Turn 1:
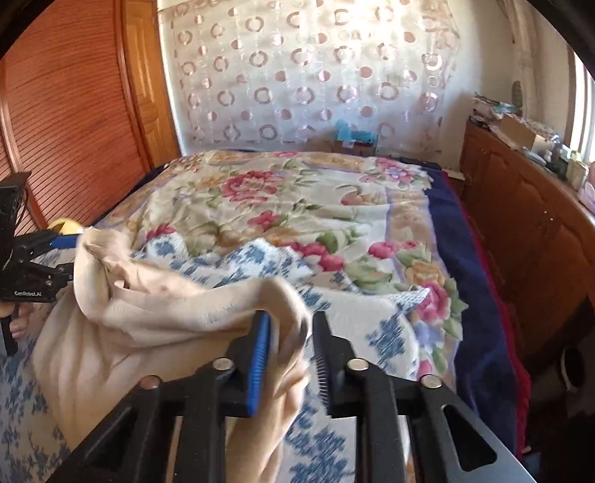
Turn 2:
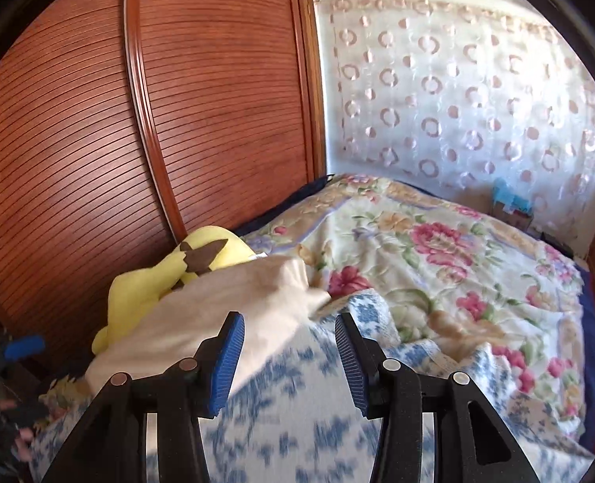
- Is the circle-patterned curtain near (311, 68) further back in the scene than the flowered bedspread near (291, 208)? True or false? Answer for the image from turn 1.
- true
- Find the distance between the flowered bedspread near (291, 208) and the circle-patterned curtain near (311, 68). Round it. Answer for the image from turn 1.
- My estimate is 1.3 meters.
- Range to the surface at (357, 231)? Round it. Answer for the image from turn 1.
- Roughly 0.8 meters.
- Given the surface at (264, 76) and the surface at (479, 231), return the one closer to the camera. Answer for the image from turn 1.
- That's the surface at (479, 231).
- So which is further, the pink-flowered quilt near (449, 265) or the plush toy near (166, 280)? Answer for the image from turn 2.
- The pink-flowered quilt is farther.
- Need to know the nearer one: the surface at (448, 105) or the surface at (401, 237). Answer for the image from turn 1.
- The closer one is the surface at (401, 237).
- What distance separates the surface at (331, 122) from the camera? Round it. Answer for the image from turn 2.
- Maybe 1.8 meters.
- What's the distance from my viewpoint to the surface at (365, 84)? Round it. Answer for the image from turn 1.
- Close to 1.4 meters.
